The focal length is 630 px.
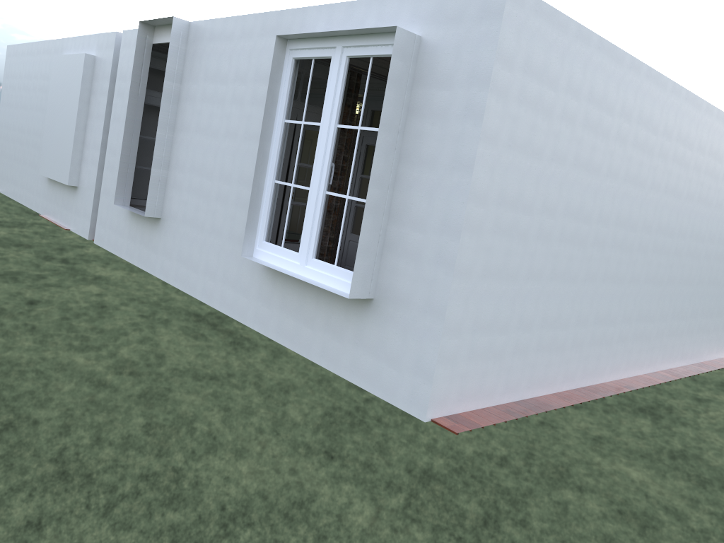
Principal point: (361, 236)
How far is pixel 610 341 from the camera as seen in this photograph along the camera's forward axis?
6124 millimetres

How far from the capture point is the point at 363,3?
201 inches

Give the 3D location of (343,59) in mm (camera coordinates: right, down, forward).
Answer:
(-151, -1424, 5043)

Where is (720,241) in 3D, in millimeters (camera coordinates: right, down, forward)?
(4407, 61, 7703)

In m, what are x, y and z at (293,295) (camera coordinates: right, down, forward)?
(-0.61, 0.52, 5.52)

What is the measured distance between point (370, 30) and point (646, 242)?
11.7ft

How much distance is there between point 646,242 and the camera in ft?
20.5

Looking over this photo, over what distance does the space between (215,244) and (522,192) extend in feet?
10.9

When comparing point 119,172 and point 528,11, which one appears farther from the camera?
point 119,172

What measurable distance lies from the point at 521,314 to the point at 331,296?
1.53 m

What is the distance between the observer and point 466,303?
442 cm

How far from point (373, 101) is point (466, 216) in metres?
5.23

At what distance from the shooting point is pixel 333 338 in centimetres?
510

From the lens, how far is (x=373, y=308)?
15.7ft

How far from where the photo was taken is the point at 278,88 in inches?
221

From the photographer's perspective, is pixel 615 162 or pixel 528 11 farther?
pixel 615 162

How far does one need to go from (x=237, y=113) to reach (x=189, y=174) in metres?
1.11

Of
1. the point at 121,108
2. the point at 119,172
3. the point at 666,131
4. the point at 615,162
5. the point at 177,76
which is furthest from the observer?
the point at 121,108

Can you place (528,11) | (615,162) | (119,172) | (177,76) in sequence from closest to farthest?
(528,11), (615,162), (177,76), (119,172)

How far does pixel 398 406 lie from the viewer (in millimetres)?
4535

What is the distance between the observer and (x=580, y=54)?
4.80m

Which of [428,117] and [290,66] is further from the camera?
[290,66]

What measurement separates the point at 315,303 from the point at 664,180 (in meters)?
3.73
